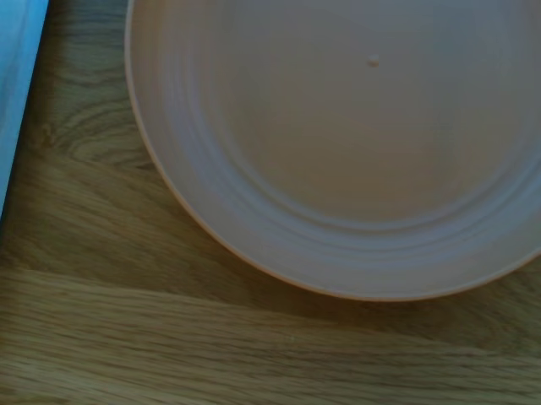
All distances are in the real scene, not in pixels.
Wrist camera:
<question>What is the distance between the spot at pixel (x=405, y=210) and the spot at pixel (x=303, y=100), measured point to point?</question>
<answer>6.7 centimetres.</answer>
<question>At which pixel can you see the plate, and how far away, in cm?</question>
<answer>(x=355, y=143), 22.8 centimetres</answer>
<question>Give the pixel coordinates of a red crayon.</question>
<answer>Can't see any red crayon.</answer>
<question>Estimate depth: the spot at pixel (x=306, y=341).</question>
<answer>22.6 centimetres.</answer>
